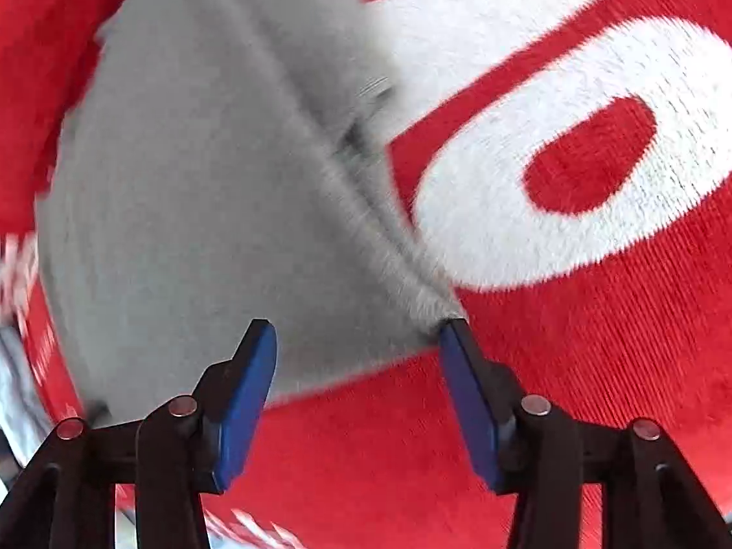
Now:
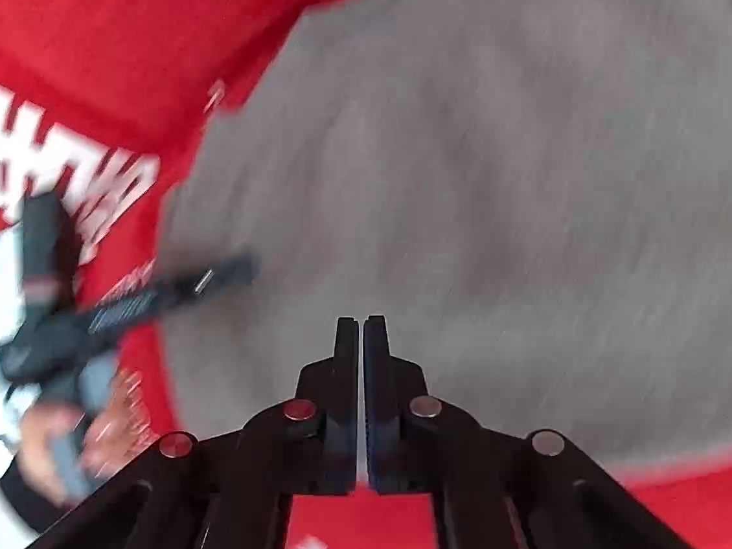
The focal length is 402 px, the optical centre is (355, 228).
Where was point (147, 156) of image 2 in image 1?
[29, 234]
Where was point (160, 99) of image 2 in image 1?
[12, 194]
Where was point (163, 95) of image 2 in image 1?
[12, 191]
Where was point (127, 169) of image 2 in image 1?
[22, 248]
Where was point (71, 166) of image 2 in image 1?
out of view
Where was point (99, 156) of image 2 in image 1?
out of view
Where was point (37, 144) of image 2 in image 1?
out of view
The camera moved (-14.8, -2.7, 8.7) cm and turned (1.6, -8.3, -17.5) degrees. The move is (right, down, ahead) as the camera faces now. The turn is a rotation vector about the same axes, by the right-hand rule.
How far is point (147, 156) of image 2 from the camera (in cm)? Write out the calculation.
Same point in image 1: (29, 234)
Lens distortion: too large to triangulate
Depth ≈ 42.7 cm
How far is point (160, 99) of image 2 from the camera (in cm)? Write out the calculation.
Same point in image 1: (12, 194)
Lens distortion: too large to triangulate
Depth ≈ 30.3 cm
